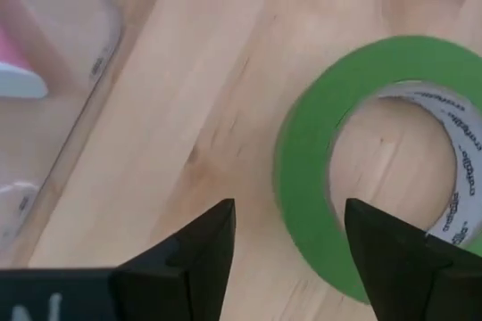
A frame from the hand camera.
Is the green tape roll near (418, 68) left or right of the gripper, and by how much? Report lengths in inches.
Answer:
2.4 to the right
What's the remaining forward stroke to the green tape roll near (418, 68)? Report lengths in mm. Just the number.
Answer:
46
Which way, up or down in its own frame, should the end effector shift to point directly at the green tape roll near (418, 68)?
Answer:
up
